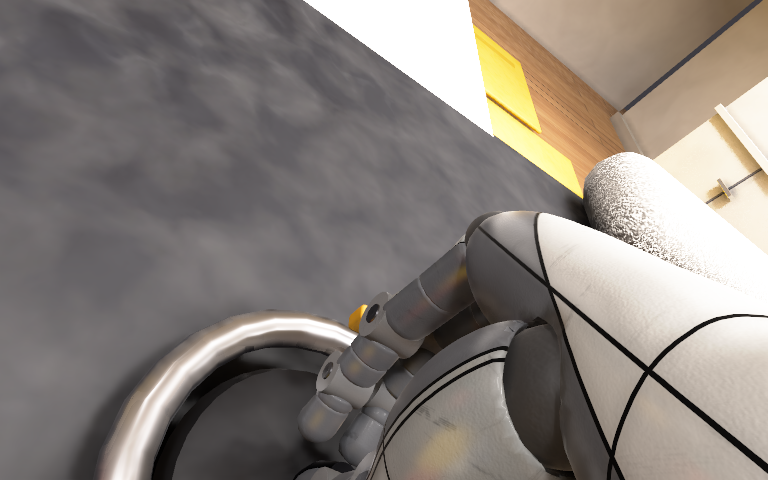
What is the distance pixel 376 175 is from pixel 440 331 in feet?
0.69

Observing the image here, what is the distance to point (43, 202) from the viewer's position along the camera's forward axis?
0.683 feet

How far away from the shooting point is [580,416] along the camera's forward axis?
0.07 metres

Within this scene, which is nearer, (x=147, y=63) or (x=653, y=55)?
(x=147, y=63)

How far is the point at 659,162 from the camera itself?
2890mm

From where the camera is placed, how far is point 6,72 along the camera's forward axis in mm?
233

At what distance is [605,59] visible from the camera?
5.07 meters

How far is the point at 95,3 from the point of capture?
0.969 ft

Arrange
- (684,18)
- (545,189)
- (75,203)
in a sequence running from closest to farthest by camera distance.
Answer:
(75,203) → (545,189) → (684,18)

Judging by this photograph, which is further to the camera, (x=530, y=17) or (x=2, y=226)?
(x=530, y=17)

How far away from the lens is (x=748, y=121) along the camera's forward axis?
8.320ft

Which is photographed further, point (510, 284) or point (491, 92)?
point (491, 92)

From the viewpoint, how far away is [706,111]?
4111mm

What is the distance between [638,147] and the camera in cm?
447.8

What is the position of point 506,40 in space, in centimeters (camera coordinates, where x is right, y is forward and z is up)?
(101.5, 424.0, 165.3)

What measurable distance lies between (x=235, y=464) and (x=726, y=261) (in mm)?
546

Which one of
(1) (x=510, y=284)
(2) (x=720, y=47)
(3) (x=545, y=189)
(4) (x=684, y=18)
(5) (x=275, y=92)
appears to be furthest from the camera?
(4) (x=684, y=18)

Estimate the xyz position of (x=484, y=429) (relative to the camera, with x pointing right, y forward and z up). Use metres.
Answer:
(0.016, 0.083, -0.031)

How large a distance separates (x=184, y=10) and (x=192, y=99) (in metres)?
0.09

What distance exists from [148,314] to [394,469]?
149 millimetres

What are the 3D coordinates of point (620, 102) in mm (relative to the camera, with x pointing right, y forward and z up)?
(2487, 5382, 1446)

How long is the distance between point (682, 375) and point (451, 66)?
0.59 metres

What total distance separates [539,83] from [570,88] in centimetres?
75.8
